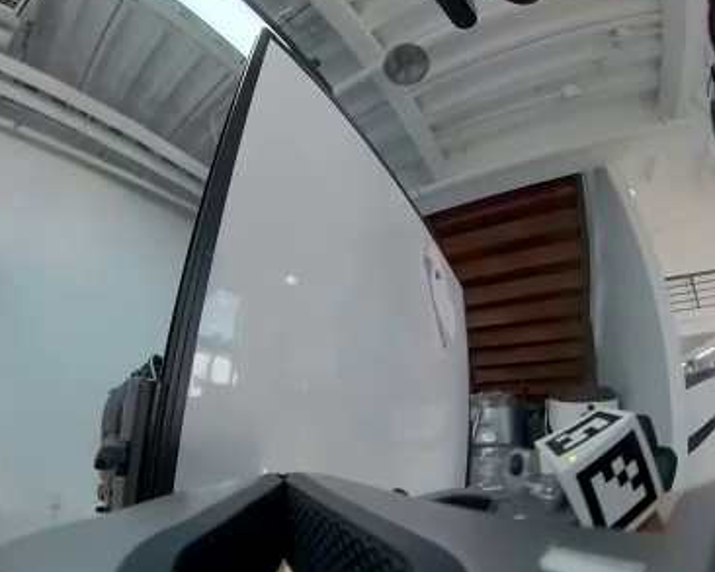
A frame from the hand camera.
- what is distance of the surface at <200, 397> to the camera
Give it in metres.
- 0.193 m.
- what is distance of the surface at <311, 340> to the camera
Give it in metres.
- 0.334 m.
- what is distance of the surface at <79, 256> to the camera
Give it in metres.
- 1.221 m.
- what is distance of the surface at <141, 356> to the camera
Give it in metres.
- 1.466 m.
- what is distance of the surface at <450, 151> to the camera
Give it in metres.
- 2.044 m.
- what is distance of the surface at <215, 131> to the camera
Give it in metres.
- 1.730 m.
